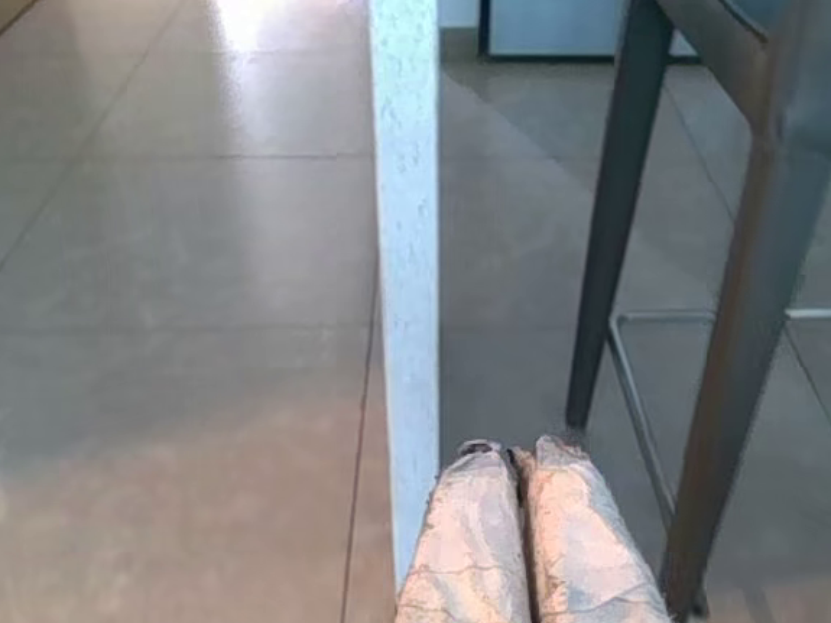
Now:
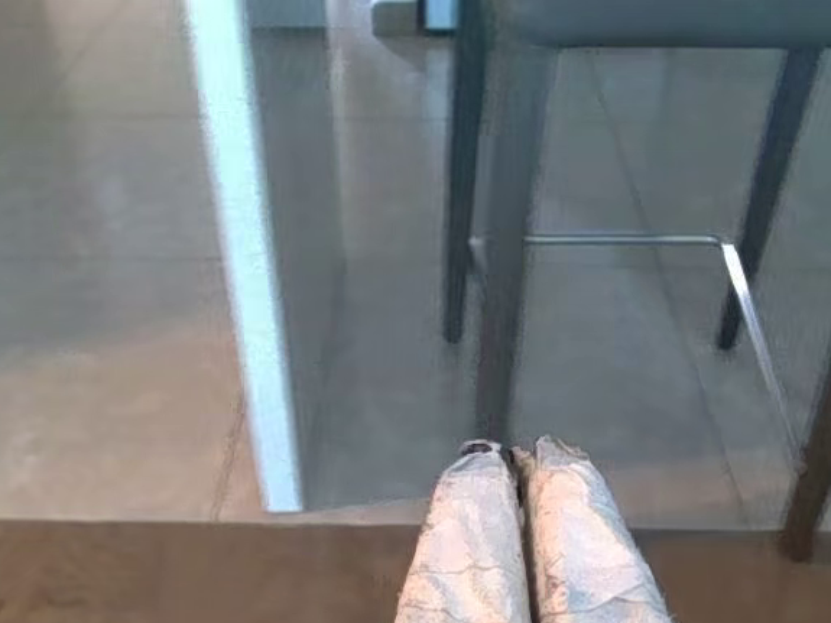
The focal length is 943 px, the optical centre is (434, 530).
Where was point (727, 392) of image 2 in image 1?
out of view
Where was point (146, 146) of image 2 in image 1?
[206, 193]
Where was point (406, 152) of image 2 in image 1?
[488, 197]
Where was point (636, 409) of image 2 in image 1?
[791, 506]
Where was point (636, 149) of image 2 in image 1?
[734, 190]
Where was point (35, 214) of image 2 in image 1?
[94, 275]
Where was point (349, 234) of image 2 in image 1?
[440, 295]
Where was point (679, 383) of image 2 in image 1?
out of view
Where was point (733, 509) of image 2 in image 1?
out of view
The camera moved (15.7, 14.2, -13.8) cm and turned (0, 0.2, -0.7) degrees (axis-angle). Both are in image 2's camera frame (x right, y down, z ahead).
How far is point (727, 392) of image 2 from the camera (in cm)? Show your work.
Match in image 1: out of view, so can't triangulate
Depth by eye ≈ 132.1 cm
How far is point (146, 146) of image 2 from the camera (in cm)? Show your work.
Match in image 1: (206, 193)
Lens distortion: small
With the camera's turn undone = (206, 193) rotated by (0, -0.2, 0.7) degrees = (207, 190)
Disparity in x = 207 − 146 = 61 px
Pixels from centre = 207 − 434 = -227 px
Depth = (focal length × move right − pixels from centre × move ahead) / disparity = (943 × 15.7 − (-227) × (-13.8)) / 61 = (14805.1 − 3132.6) / 61 = 11672.5 / 61 = 191.4 cm
